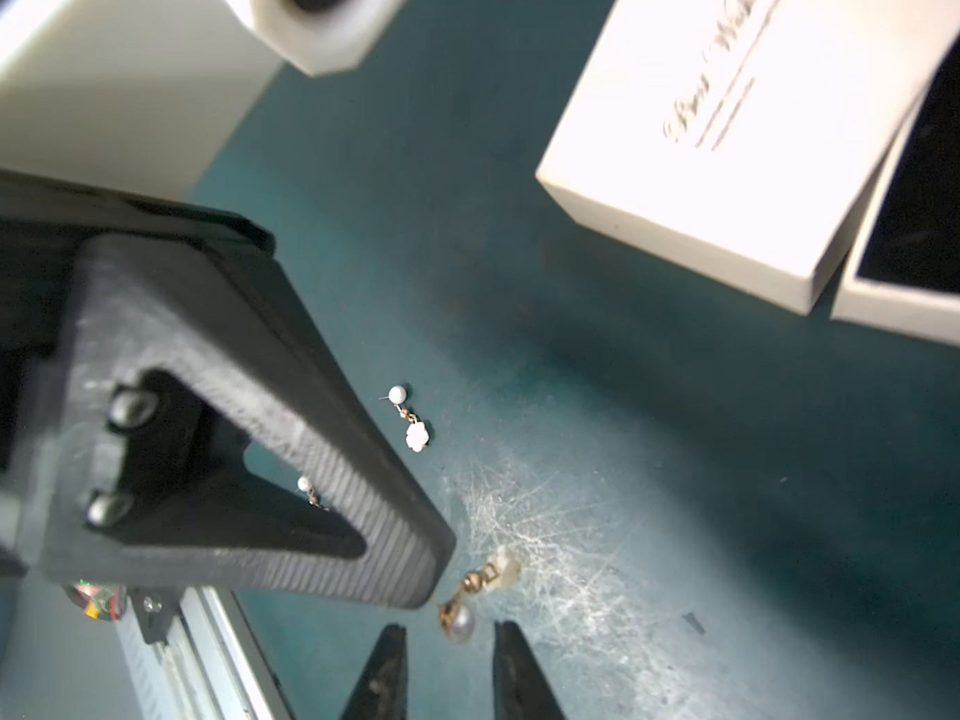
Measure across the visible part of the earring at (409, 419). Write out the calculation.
Actual span ≈ 3.1 cm
Opposite edges: (395, 386), (422, 449)
Span in the image = sqrt((422 - 395)^2 + (449 - 386)^2) = 69 px
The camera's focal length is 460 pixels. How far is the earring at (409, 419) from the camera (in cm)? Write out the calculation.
Depth = focal length * actual span / span in the image = 460 * 3.1 / 69 = 20.7 cm
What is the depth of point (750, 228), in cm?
11.2
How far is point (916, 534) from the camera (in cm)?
11.4
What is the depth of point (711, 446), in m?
0.142
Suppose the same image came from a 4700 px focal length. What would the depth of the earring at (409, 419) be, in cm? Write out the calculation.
Depth = focal length * actual span / span in the image = 4700 * 3.1 / 69 = 211.2 cm
